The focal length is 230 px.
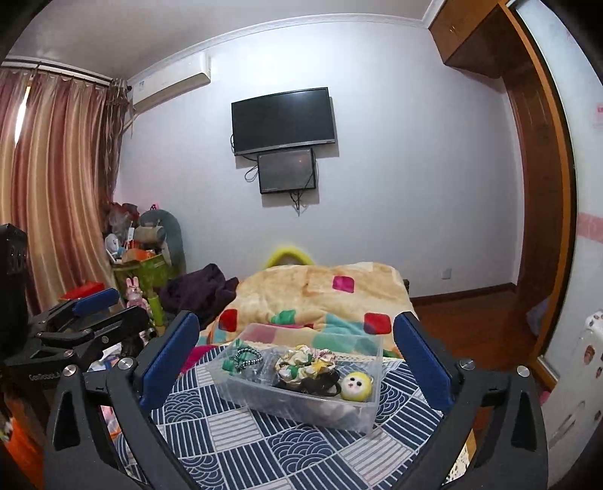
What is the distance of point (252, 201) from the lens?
167.0 centimetres

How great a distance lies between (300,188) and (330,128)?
18.62 inches

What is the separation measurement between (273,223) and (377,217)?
75.2 cm

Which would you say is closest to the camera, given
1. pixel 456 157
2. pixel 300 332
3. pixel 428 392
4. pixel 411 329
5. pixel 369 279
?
pixel 428 392

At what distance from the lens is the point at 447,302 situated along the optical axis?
1623mm

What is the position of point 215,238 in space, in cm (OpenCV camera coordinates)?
(-63.2, -9.7, 178.0)

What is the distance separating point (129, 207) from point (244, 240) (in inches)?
44.34

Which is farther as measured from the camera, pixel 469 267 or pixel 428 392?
pixel 469 267

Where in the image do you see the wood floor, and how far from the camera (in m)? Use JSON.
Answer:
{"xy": [471, 332], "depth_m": 1.186}

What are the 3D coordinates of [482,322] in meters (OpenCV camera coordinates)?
(1.389, 0.534, 1.243)

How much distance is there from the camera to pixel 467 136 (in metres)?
1.30

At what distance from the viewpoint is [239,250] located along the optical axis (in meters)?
1.77

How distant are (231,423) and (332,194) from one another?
1508mm

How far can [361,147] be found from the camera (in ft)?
4.83

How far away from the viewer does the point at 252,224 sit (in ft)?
5.62

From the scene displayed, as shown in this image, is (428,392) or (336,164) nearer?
(428,392)

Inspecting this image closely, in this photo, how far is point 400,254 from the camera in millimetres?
1615

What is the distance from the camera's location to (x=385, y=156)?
1.46 meters
